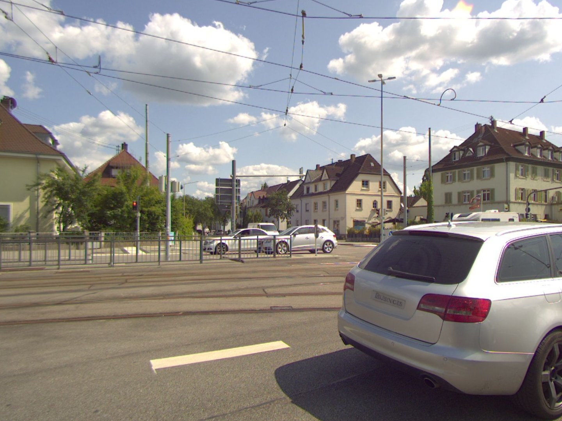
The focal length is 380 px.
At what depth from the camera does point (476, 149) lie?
2048 inches

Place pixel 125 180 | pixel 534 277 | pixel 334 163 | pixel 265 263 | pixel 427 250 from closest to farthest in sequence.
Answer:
1. pixel 427 250
2. pixel 534 277
3. pixel 265 263
4. pixel 125 180
5. pixel 334 163

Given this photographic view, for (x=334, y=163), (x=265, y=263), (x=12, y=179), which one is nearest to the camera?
(x=265, y=263)

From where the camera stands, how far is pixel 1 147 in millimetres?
26546

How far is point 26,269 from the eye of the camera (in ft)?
37.5

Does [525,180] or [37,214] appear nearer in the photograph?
[37,214]

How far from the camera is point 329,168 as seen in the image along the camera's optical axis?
64743mm

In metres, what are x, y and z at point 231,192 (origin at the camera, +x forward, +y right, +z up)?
(28.28, -3.55, 1.25)

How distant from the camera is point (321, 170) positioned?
215 feet

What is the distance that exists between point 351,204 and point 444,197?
45.4ft

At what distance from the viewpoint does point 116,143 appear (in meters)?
57.8

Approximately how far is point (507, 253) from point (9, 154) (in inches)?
1239

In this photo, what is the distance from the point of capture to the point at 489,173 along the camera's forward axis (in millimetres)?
48872

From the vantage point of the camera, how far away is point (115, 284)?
883 cm

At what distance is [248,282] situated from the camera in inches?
351

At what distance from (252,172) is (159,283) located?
20835 millimetres

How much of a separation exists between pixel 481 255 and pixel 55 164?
26.7 meters

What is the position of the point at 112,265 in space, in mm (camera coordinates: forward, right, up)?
(12368, -5210, -1666)

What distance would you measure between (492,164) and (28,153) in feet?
163

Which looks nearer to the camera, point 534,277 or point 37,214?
point 534,277

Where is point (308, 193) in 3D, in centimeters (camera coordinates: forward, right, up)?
(6907, 512, 300)

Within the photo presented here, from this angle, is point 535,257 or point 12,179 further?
point 12,179

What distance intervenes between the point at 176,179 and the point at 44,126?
76.4 ft
